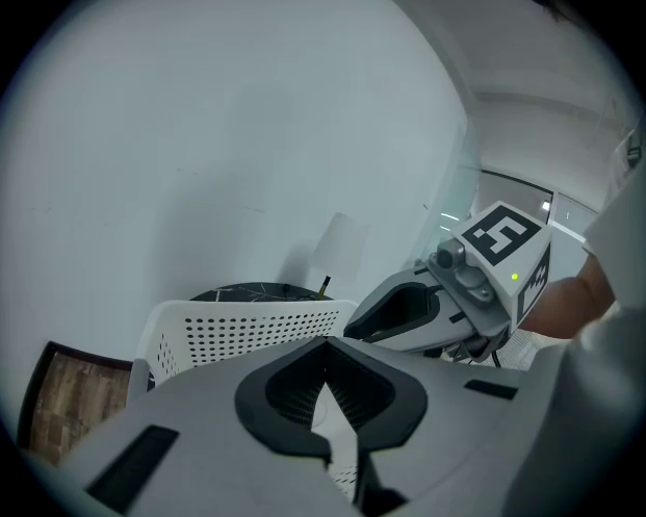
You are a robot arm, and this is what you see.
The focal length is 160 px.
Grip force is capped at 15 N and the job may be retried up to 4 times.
Prompt: Which sits further from the lens, the surface at (365, 385) or the surface at (449, 305)?
Response: the surface at (449, 305)

Prompt: Measure how far the surface at (230, 333) and the basket wall at pixel (241, 330) are from each other.
Response: around 0.7 inches

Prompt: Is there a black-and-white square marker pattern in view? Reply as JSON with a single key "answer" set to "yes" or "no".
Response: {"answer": "yes"}

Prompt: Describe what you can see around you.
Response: A grey gripper with black jaws is in the foreground, with a white perforated basket behind it and a pale wall beyond. Another grey gripper carrying a cube with black-and-white markers is on the right, near a person's arm. A small lamp with a pale shade stands in front of the wall.

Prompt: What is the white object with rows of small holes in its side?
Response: It is a plastic basket.

Prompt: Is the basket wall at pixel (241, 330) nearer to the camera than the surface at (300, 282), or the other way round?
Response: the basket wall at pixel (241, 330)

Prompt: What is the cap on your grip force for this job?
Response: My grip force is capped at 15 N.

Prompt: The surface at (459, 255) — depth?
Response: around 4.4 inches

